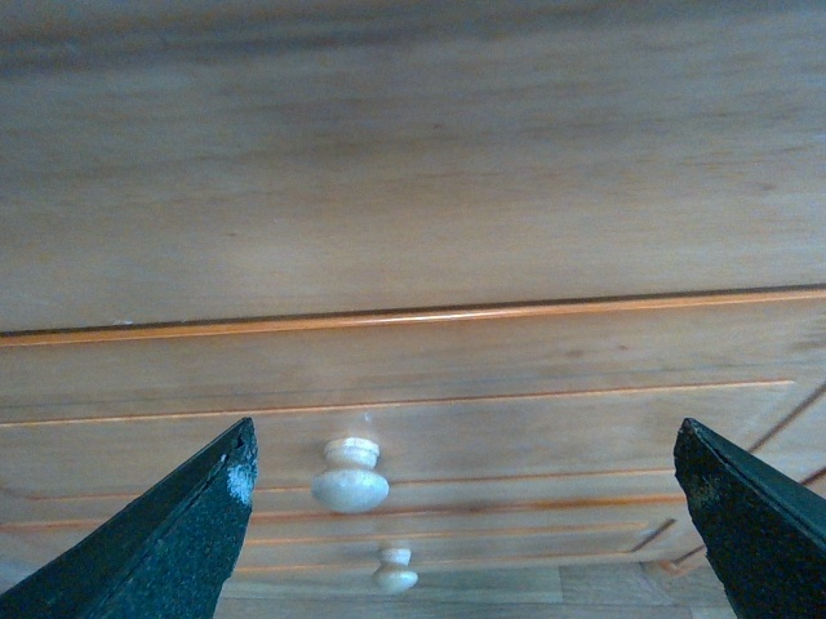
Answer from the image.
Robot, how far forward along the approach axis is the knob @ [350, 476] from your fingertips? (in millimetres) Write numbers in words. thirty-eight millimetres
Measure the sideways offset of the knob @ [350, 476] from the jaws. (in millimetres) Write numbers in words. twenty-eight millimetres to the left
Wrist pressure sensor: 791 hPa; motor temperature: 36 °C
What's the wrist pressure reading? The wrist pressure sensor reads 791 hPa.
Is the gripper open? Yes, it's open.
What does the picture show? It shows a close view, looking down, of a piece of wooden furniture with two pale round knobs on its front.
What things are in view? Wooden furniture, two pale knobs, floor
